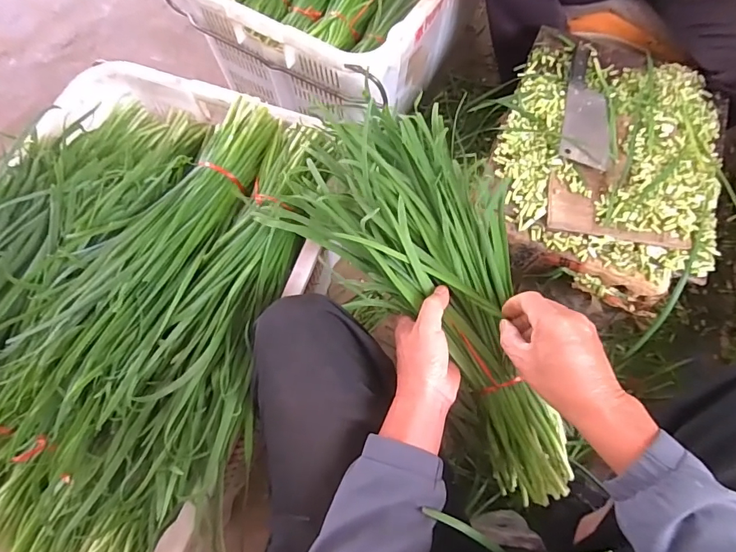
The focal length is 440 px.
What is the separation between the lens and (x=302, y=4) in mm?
867

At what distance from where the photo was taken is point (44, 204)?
59.2 centimetres

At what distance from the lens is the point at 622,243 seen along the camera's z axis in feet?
2.303

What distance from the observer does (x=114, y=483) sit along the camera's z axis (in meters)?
0.461

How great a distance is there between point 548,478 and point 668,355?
2.048 feet

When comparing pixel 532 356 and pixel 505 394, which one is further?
pixel 505 394

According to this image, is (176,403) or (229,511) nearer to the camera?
(176,403)

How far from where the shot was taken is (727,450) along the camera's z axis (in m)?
0.463

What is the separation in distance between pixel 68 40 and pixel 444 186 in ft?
4.438

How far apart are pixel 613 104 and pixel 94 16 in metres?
1.425

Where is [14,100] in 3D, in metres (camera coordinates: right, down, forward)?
(-0.986, -0.490, 1.233)

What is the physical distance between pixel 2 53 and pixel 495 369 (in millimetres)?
1615

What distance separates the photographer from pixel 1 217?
58.9 cm

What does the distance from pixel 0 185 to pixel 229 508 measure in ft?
2.021

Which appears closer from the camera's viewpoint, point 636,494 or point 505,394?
point 636,494

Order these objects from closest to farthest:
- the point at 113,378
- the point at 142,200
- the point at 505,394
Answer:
the point at 113,378 → the point at 505,394 → the point at 142,200

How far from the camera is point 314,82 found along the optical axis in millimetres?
848

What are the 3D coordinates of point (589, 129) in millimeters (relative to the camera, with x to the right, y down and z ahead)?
(381, -251, 760)

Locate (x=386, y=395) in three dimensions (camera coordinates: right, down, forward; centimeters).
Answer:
(2.0, 12.9, 47.5)

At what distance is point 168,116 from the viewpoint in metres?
0.746

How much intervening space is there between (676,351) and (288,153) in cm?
89.0

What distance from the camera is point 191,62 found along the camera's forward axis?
1.209 meters

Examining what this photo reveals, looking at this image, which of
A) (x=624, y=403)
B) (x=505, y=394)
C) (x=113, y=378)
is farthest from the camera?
(x=505, y=394)
